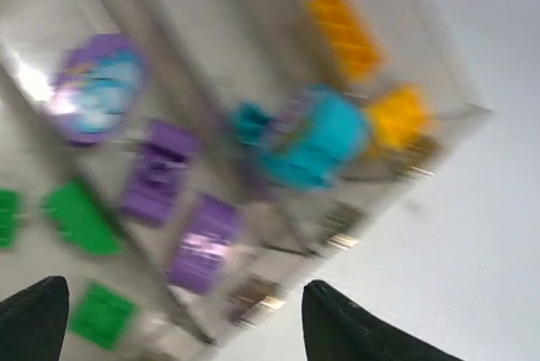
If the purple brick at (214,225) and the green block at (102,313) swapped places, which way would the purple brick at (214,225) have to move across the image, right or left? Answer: Left.
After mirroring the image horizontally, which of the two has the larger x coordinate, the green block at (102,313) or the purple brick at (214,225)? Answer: The green block.
